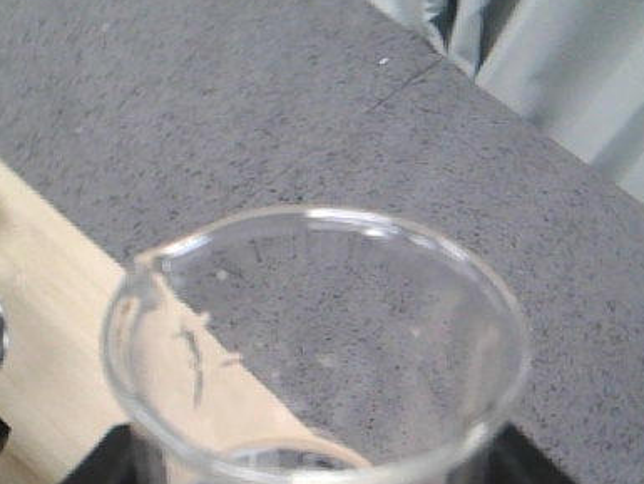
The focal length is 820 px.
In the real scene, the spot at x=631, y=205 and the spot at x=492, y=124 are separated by 11.1cm, point to point.
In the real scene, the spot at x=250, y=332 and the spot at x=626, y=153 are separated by 52.3cm, point to point.
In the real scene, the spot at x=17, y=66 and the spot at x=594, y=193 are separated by 38.3cm, point to point.
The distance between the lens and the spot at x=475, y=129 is 57.6cm.
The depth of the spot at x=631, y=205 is 57.4cm.
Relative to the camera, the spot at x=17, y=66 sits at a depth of 48.3cm.
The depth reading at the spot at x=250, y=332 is 13.3cm.
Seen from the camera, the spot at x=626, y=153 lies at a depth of 59.5cm.
